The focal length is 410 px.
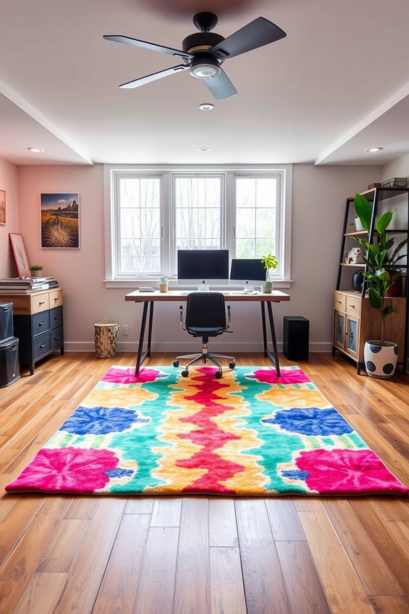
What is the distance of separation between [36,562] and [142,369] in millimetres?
2770

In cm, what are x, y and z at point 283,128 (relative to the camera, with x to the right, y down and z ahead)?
(72, -162, 376)

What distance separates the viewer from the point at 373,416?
3066 millimetres

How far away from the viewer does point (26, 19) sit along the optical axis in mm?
2033

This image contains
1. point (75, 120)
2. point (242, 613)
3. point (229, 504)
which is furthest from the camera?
point (75, 120)

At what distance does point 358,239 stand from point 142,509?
327 cm

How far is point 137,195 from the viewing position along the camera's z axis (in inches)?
206

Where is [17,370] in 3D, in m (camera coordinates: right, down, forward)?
(-1.81, 0.61, 4.00)

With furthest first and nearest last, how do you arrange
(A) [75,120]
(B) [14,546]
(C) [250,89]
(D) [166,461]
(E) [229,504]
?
(A) [75,120] → (C) [250,89] → (D) [166,461] → (E) [229,504] → (B) [14,546]

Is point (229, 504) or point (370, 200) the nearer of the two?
point (229, 504)

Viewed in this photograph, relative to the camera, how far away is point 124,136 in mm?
3961

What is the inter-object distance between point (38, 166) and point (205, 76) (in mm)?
3494

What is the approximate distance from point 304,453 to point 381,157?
11.8ft

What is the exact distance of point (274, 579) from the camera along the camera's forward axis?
1478mm

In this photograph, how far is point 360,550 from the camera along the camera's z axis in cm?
163

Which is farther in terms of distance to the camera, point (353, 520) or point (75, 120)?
point (75, 120)

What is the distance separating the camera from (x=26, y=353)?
13.7 ft

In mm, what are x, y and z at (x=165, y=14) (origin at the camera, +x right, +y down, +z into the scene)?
(-190, -1430, 2016)

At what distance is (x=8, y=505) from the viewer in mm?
1938

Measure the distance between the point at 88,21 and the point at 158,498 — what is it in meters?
2.39

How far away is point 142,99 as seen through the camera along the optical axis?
3055 mm

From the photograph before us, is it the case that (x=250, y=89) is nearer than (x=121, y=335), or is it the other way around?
(x=250, y=89)

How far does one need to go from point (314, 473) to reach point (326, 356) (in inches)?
116
